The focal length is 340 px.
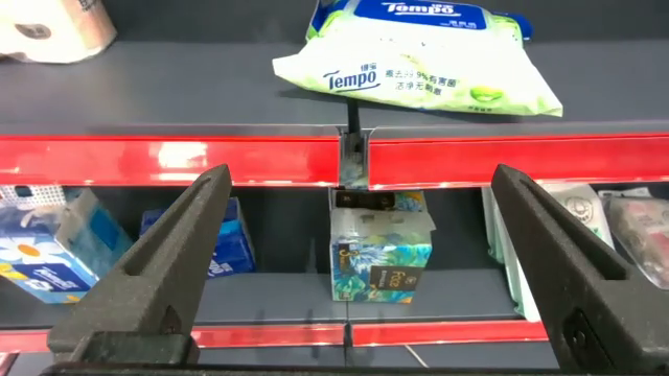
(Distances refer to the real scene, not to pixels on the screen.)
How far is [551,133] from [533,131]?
14 mm

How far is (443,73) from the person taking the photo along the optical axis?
9.62 inches

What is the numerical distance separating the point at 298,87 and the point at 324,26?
55mm

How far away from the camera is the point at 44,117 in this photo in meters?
0.265

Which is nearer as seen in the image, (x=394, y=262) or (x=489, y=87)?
(x=489, y=87)

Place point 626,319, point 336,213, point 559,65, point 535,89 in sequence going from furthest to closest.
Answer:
point 336,213 → point 559,65 → point 535,89 → point 626,319

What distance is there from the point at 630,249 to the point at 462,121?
0.628 meters

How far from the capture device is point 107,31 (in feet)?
1.106

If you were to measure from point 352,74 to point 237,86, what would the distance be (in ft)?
0.344

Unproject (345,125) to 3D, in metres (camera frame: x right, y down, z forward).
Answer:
(0.009, -0.048, 0.260)

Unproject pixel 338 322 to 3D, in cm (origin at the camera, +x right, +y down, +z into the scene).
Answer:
(0.8, 22.4, 58.1)

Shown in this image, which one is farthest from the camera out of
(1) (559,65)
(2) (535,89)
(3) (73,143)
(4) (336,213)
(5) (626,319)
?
(4) (336,213)

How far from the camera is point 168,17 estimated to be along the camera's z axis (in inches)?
15.18

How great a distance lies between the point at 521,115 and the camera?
26.5 cm

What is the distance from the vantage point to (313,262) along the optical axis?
646 mm

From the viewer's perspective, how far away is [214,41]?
35.1 centimetres

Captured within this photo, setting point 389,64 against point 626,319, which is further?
point 389,64

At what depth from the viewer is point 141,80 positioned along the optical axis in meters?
0.303

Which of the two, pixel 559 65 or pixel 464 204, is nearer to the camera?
pixel 559 65

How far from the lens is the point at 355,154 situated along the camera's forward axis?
26.6cm

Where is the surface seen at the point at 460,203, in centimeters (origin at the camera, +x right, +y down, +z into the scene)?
(26.5, 2.8, 71.8)

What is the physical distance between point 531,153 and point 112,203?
0.708 metres

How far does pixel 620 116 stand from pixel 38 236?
660mm
